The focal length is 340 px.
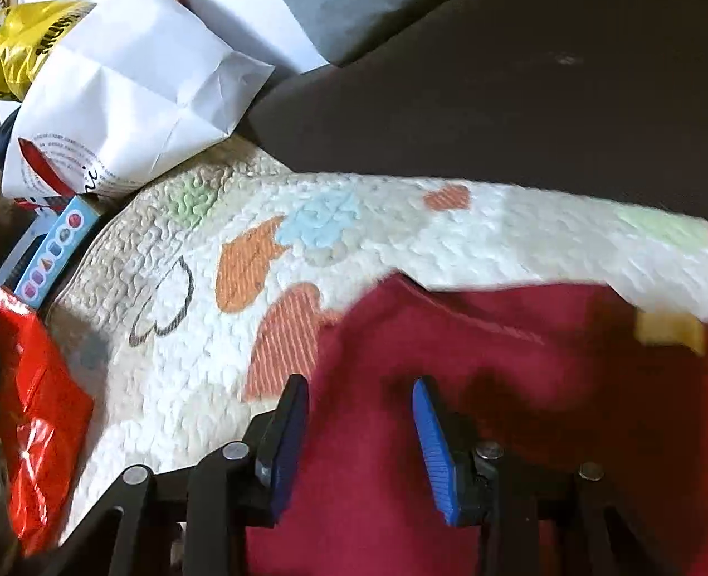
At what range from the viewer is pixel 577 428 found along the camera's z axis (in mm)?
125

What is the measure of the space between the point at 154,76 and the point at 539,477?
1.688 feet

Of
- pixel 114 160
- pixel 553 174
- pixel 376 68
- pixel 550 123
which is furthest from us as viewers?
pixel 114 160

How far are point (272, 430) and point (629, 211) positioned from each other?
26.5 centimetres

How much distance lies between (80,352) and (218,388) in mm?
280

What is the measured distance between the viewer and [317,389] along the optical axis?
0.175 m

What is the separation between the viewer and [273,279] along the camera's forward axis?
28.9cm

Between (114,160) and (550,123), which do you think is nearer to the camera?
(550,123)

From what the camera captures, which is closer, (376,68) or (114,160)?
(376,68)

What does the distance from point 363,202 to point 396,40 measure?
152mm

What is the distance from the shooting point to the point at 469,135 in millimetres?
257

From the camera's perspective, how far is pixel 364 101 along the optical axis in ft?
0.976

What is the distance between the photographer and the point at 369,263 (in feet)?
0.834

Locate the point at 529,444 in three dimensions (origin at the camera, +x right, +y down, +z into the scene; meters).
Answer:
(0.078, 0.069, 0.128)

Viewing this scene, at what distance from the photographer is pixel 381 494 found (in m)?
0.132

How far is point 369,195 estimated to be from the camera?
1.026 ft

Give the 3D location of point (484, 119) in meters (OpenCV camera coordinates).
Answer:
(0.104, -0.135, 0.238)
